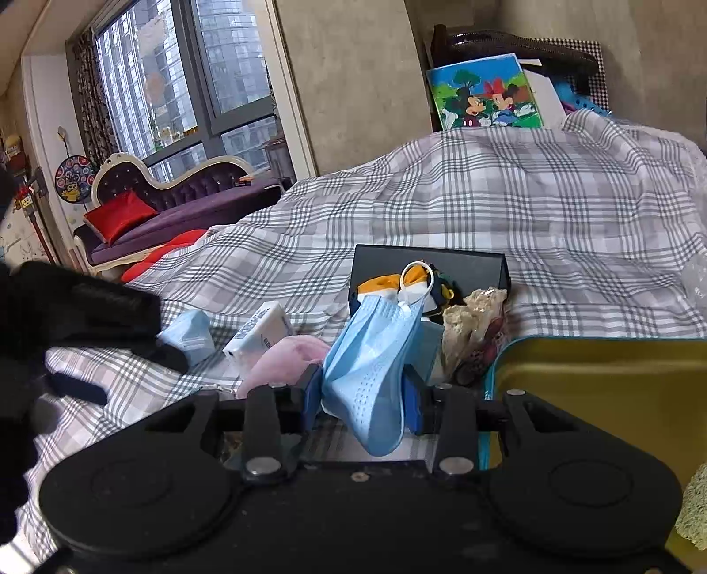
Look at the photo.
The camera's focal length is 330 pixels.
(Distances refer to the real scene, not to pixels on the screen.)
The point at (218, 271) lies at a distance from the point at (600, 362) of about 50.3cm.
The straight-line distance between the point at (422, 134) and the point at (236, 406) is 79.1cm.
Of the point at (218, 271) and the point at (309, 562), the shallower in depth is the point at (309, 562).
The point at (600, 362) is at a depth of 20.1cm.
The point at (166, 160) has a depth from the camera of 196.9cm.
